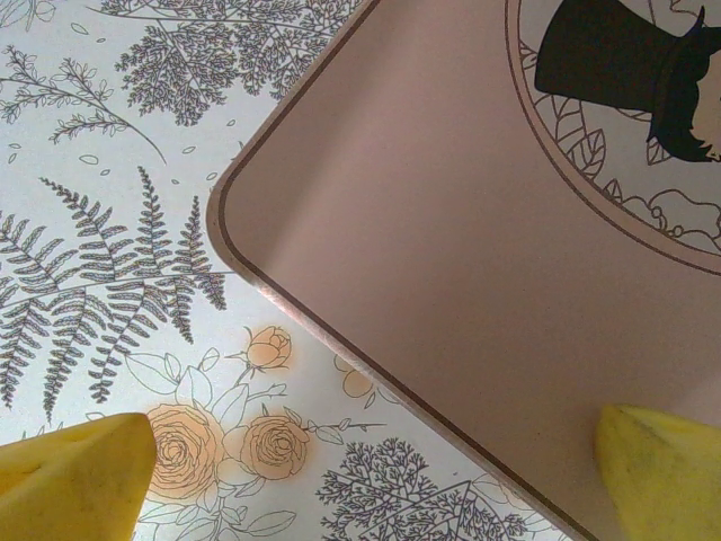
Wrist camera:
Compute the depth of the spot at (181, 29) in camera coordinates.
192 mm
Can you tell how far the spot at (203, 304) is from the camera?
184 mm
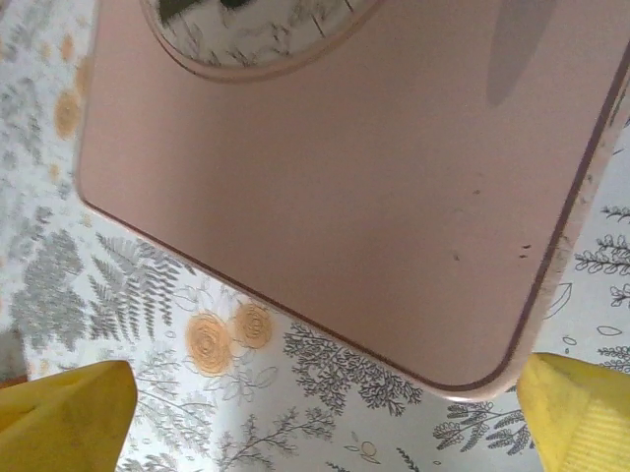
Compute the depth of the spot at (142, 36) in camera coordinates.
135 mm
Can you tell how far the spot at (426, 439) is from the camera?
175 mm
